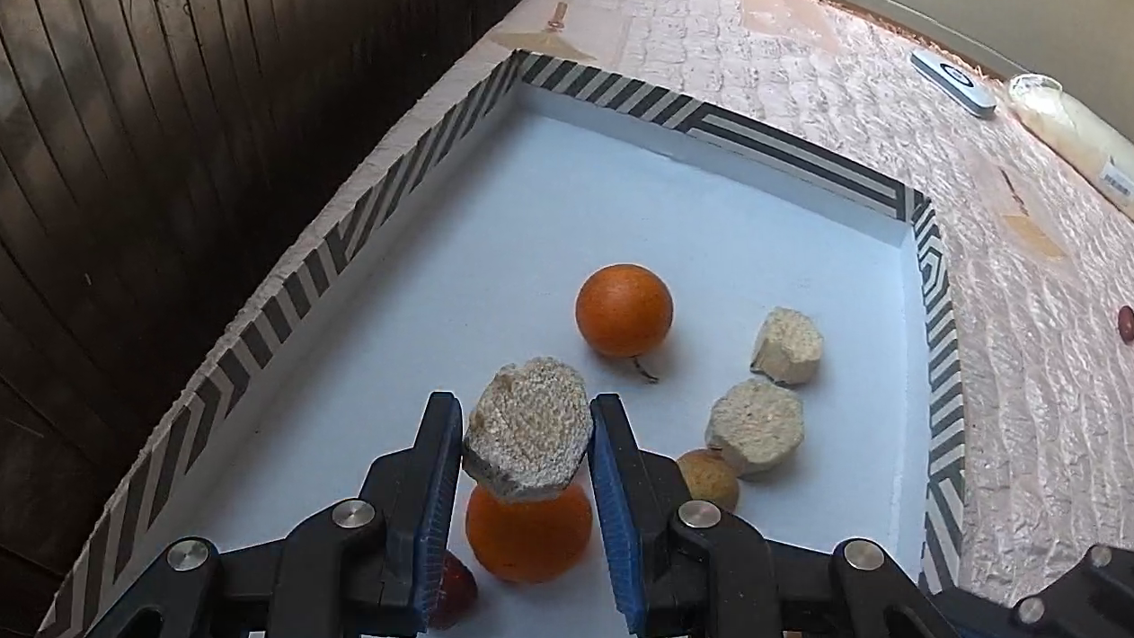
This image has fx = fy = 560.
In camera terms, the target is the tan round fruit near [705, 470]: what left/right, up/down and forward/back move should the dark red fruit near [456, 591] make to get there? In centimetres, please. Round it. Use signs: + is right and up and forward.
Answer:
+7, +3, +2
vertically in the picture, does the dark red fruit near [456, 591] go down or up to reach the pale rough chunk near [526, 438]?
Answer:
up
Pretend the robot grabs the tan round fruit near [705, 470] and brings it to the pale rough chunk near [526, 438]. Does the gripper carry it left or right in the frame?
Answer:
left
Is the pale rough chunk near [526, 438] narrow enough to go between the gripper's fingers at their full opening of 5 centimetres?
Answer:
yes
